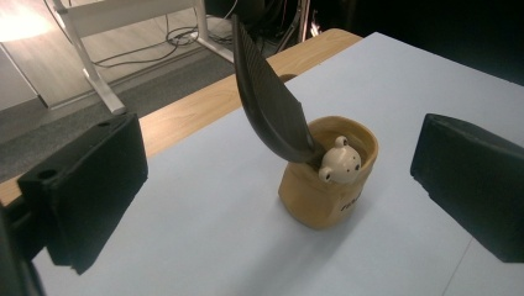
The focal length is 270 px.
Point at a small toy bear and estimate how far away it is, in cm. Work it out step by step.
Position in the image: (341, 160)
Edges: (325, 154), (359, 171)
Span in the image = sqrt((359 - 325)^2 + (171 - 154)^2) = 38 px
True span ≈ 2.7 cm
Depth = focal length * true span / span in the image = 270 * 2.7 / 38 = 19.2 cm
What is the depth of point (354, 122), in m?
0.25
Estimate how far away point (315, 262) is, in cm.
23.8
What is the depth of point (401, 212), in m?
0.27
